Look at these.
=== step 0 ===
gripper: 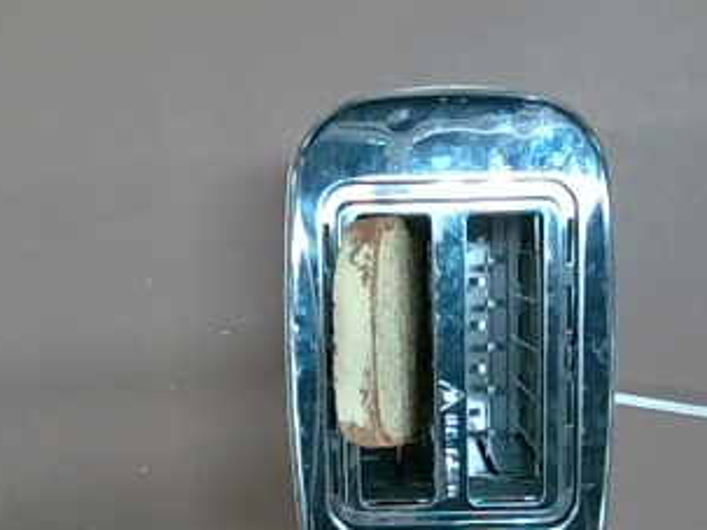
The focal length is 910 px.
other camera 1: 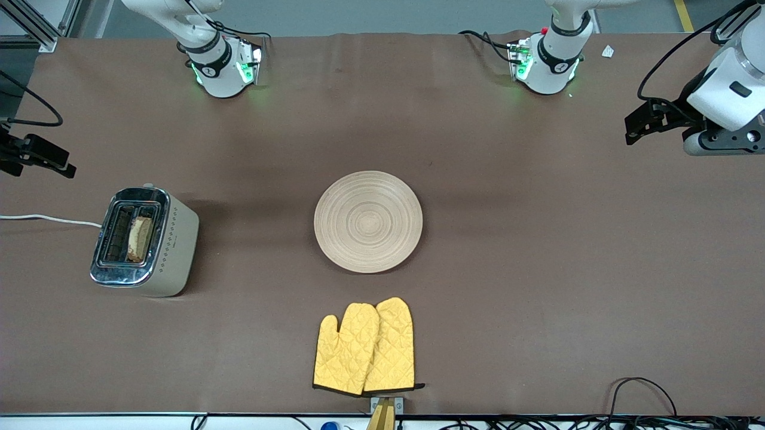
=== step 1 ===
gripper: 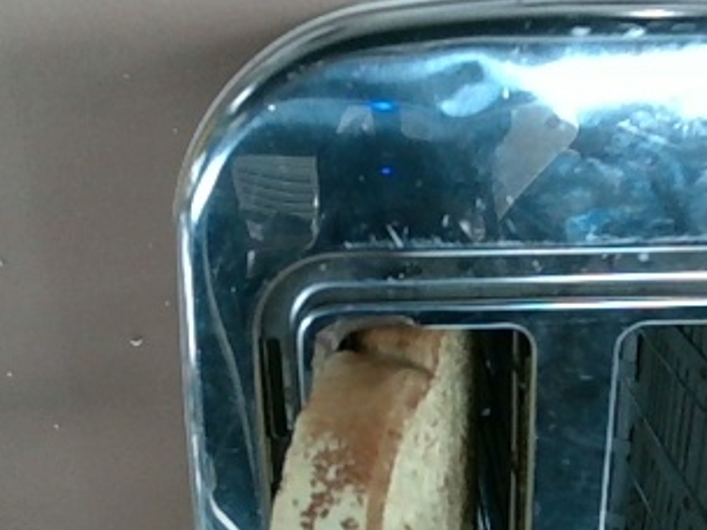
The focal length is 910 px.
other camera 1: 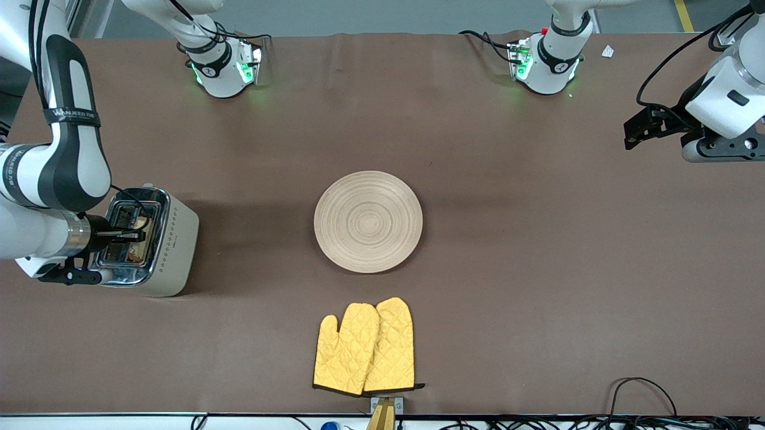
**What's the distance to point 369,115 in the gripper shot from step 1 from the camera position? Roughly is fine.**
Estimated at 15 cm.

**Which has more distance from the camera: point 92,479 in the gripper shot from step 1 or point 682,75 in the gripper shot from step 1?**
Probably point 92,479 in the gripper shot from step 1.

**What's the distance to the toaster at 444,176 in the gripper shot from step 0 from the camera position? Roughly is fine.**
42 cm, roughly.

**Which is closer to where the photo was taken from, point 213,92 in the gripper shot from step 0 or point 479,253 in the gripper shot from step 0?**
Point 479,253 in the gripper shot from step 0 is nearer.

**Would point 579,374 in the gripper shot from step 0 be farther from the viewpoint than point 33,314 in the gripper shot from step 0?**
no

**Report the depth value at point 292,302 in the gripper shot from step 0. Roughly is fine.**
43 cm, roughly.

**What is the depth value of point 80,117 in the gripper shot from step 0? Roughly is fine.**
Roughly 61 cm.

